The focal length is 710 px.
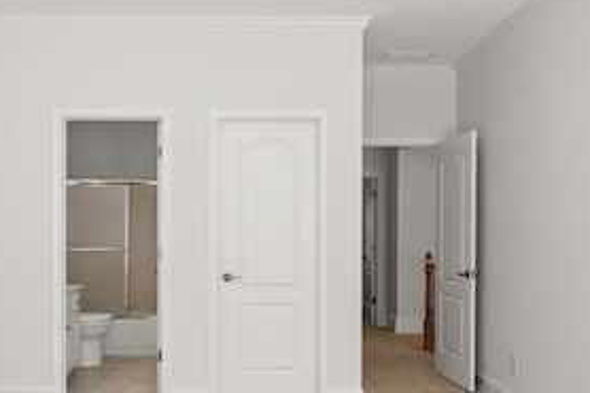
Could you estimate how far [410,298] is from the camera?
8733 mm

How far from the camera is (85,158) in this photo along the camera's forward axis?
7744mm

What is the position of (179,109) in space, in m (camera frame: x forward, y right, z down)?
(4.94, -0.81, -0.60)

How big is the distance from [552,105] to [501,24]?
1057 millimetres

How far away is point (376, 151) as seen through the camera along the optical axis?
31.9 ft

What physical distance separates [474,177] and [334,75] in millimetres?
1294

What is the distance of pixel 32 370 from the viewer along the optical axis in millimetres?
4754

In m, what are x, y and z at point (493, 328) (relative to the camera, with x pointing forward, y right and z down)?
(5.25, 1.45, 0.97)

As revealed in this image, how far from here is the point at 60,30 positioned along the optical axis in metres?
4.90

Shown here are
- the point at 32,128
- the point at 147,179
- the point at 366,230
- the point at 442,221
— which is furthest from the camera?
the point at 366,230

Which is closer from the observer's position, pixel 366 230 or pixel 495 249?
pixel 495 249

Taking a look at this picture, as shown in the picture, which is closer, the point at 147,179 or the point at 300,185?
the point at 300,185

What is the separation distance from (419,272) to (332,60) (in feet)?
14.4

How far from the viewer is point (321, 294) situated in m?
4.89

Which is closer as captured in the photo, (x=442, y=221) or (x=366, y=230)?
(x=442, y=221)

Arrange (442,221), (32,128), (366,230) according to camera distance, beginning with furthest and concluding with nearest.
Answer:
1. (366,230)
2. (442,221)
3. (32,128)

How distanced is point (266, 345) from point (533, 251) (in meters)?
1.88

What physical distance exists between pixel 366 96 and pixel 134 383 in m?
3.14

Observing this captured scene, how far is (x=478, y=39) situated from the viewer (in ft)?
18.2

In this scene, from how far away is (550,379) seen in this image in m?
4.25

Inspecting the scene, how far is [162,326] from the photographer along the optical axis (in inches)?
191

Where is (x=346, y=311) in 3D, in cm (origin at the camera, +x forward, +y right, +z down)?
(489, 35, 79)

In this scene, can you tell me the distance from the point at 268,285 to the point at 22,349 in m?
1.75
